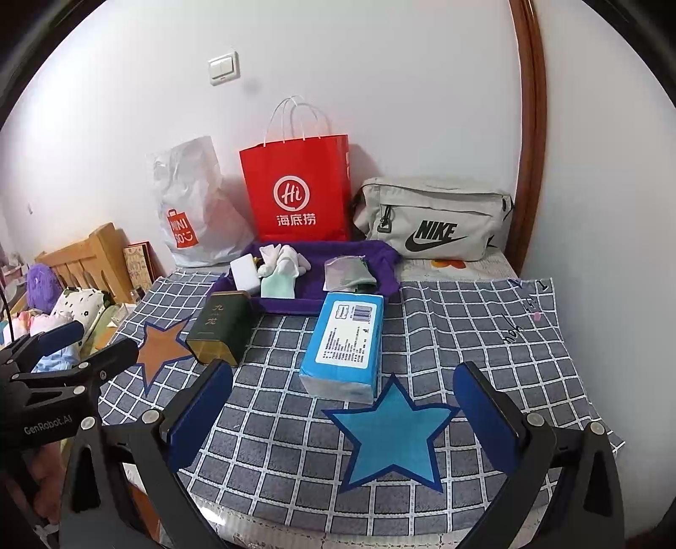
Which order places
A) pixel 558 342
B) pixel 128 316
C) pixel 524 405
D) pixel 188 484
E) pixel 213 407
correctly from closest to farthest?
1. pixel 213 407
2. pixel 188 484
3. pixel 524 405
4. pixel 558 342
5. pixel 128 316

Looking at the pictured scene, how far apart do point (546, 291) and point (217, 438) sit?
0.67 m

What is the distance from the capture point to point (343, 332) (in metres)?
0.34

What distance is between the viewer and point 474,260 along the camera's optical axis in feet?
1.86

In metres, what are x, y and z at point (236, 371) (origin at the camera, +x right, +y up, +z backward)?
(-0.165, -0.130, -0.363)

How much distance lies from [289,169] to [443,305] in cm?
42.2

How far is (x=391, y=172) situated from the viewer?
2.016 feet

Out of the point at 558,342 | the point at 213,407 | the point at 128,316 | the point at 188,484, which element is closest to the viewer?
the point at 213,407

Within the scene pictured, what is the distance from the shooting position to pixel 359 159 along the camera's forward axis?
60.2 cm

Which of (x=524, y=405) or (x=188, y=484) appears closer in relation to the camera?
(x=188, y=484)

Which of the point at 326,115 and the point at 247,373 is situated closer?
the point at 247,373

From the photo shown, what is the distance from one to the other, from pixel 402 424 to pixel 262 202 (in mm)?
538

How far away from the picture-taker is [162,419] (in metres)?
0.06

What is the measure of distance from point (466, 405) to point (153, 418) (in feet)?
0.39

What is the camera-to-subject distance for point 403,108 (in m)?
0.51

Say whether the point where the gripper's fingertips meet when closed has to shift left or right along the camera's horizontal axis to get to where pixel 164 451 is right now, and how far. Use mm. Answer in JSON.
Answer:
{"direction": "left", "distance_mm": 56}

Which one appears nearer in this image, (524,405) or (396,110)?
(524,405)

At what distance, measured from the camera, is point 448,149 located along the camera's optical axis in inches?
21.95

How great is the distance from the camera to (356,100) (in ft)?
1.68

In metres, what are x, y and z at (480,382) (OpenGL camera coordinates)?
(0.053, -0.037, -0.087)

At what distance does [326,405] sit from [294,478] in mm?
108

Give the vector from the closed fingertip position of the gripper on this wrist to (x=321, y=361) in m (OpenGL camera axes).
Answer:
(-0.028, -0.054, -0.179)

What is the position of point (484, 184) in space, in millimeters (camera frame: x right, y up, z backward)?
(385, 281, -596)

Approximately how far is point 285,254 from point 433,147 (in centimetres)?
45.2

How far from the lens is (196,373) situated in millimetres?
357

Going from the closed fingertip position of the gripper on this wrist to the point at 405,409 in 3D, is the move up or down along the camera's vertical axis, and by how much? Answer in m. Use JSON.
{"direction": "down", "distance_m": 0.120}

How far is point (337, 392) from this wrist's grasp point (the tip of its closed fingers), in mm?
200
